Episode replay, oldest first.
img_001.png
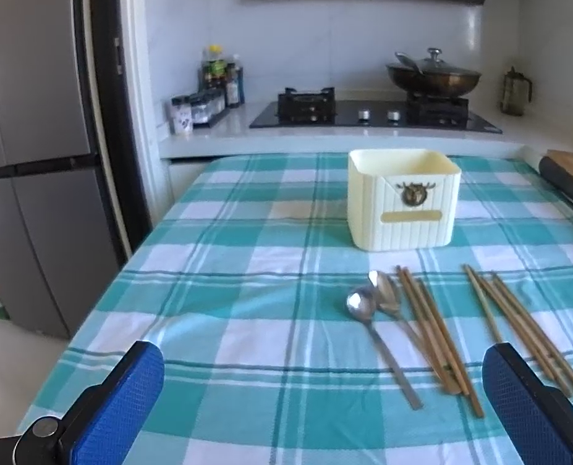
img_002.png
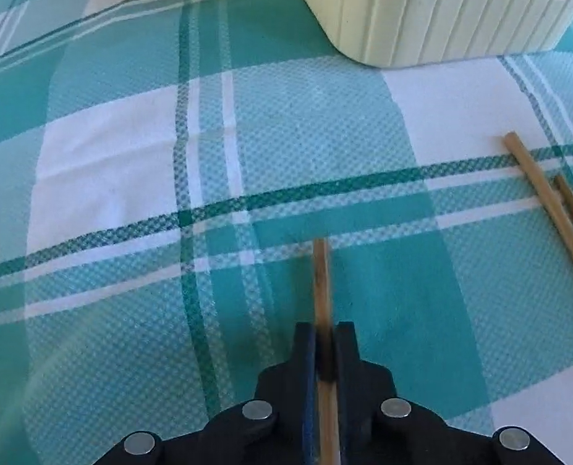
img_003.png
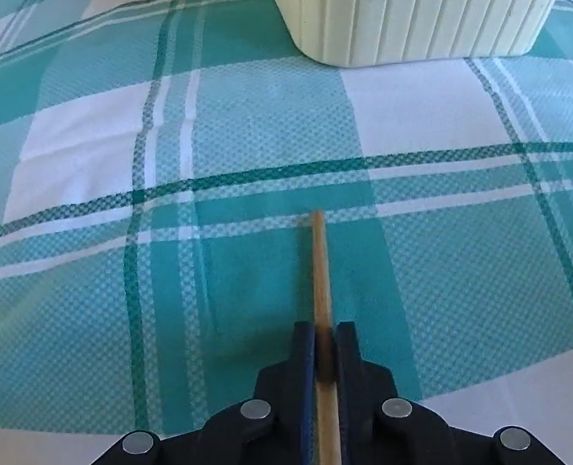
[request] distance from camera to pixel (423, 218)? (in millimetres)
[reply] 143mm
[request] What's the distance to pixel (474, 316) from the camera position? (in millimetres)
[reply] 126mm
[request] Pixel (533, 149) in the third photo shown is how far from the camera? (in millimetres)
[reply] 156mm
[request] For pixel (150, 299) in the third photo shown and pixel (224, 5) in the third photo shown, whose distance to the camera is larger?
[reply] Pixel (224, 5) in the third photo shown
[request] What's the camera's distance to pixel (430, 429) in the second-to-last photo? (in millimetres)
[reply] 68mm
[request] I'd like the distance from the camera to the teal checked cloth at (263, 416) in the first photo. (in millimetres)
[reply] 332mm
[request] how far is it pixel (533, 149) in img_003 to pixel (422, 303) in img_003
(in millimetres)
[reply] 102mm
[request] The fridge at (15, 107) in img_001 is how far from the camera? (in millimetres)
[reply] 944mm
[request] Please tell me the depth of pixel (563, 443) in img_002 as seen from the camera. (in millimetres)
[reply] 104mm
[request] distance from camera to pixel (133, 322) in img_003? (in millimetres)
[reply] 130mm
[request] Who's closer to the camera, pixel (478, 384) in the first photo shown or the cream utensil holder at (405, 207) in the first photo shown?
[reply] Pixel (478, 384) in the first photo shown
